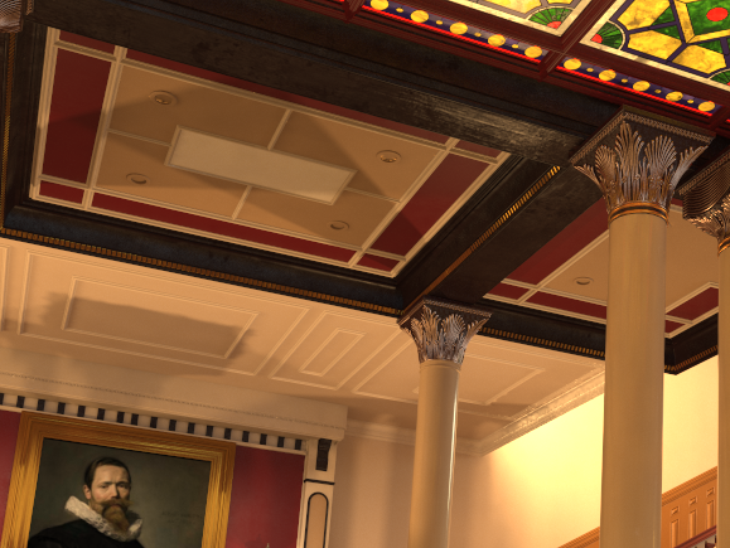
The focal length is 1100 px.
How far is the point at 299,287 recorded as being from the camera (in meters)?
9.85

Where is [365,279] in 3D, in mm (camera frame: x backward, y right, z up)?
(-9984, 1, -58)

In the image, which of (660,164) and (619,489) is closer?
(619,489)

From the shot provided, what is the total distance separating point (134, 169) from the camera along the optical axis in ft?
28.4

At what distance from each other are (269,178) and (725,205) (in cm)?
338

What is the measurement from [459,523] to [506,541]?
0.74 m

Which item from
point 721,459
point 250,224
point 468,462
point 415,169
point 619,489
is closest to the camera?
point 619,489

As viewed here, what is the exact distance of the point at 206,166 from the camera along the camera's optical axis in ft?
27.9

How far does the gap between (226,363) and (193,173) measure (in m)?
4.61

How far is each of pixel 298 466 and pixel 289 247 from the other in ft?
16.5

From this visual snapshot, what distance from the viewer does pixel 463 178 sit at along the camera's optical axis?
27.4ft

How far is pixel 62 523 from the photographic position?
12.7m

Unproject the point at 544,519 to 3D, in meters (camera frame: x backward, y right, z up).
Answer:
(-15.04, 2.56, -3.42)

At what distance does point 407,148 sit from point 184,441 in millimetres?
6693

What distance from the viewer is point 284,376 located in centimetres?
1314

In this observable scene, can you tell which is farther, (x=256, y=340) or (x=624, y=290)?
(x=256, y=340)

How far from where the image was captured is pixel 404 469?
14641 mm

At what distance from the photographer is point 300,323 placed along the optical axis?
11.5m

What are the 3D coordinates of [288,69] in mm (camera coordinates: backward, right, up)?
(-6775, -453, 1150)

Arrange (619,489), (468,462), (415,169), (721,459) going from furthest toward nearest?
(468,462)
(415,169)
(721,459)
(619,489)

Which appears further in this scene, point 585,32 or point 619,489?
point 585,32

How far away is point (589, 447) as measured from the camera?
15.7 m

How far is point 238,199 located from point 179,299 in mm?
2487
